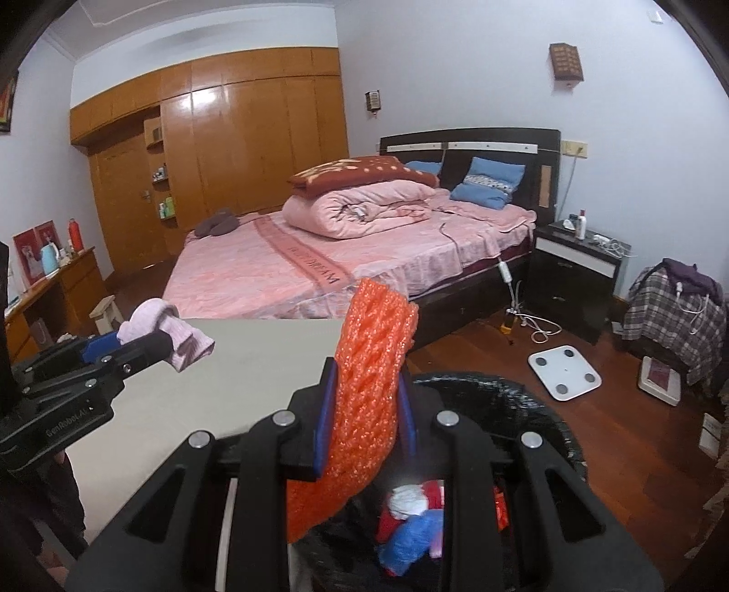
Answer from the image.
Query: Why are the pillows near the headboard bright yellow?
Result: The pillows near the headboard are not yellow, as they are blue.
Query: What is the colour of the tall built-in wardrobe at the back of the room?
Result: The wardrobe is brown.
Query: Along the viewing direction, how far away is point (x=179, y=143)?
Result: roughly 227.1cm
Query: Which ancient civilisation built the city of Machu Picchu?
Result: Machu Picchu was built by the Inca civilisation.
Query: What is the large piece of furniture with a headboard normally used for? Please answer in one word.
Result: Sleeping
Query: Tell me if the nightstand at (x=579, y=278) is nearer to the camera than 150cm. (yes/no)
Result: yes
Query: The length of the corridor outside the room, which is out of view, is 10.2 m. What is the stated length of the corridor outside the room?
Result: 10.2 m
